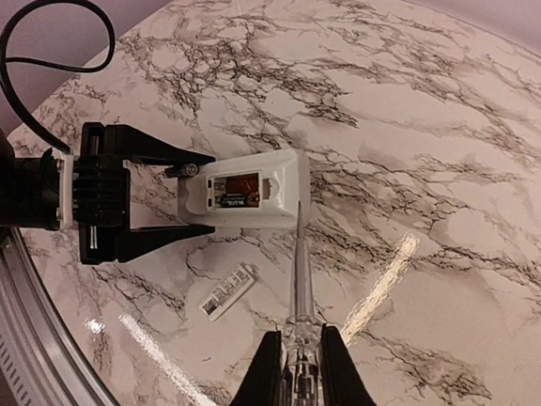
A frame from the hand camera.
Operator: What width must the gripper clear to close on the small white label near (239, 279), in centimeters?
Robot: 2.1 centimeters
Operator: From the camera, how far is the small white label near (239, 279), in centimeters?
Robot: 27.5 centimeters
